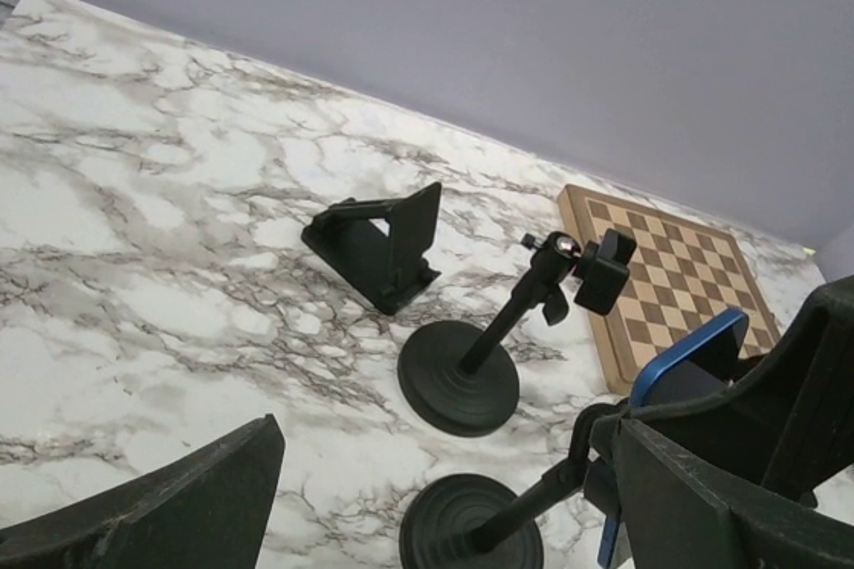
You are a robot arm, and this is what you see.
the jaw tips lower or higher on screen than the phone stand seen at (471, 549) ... higher
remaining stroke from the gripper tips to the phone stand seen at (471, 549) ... 0.09 m
